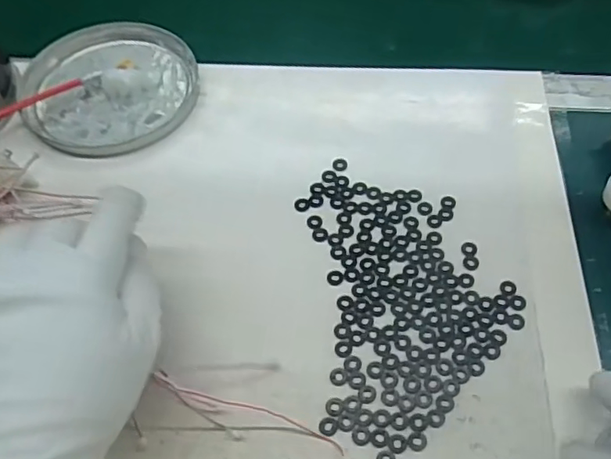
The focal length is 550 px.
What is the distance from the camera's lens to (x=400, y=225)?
37.0 centimetres

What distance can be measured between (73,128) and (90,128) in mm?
14

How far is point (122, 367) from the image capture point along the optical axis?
267 millimetres

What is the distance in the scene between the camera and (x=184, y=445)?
12.01 inches

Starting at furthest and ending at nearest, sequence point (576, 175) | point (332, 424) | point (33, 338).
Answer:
point (576, 175), point (332, 424), point (33, 338)

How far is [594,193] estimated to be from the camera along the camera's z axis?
0.365 metres

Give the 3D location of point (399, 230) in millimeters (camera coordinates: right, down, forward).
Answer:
(65, 1, 368)

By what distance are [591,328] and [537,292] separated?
0.129ft

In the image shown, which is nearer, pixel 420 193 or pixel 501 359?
pixel 501 359

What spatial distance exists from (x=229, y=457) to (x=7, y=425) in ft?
0.353

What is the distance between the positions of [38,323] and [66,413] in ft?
0.139

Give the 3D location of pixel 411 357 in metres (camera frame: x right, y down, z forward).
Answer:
(0.064, 0.077, 0.318)

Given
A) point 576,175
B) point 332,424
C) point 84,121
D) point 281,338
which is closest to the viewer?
point 332,424

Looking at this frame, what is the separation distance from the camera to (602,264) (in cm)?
33.7

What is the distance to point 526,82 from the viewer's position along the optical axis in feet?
1.419

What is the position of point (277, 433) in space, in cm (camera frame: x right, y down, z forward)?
(-1.5, 11.4, 30.3)

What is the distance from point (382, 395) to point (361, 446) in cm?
3.2

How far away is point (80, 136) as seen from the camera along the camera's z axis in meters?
0.443

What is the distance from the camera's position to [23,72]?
477 millimetres

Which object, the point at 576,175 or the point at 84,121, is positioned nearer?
the point at 576,175

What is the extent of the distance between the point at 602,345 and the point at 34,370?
30.1cm

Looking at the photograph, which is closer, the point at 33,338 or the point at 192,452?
the point at 33,338

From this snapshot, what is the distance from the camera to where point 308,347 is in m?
0.330
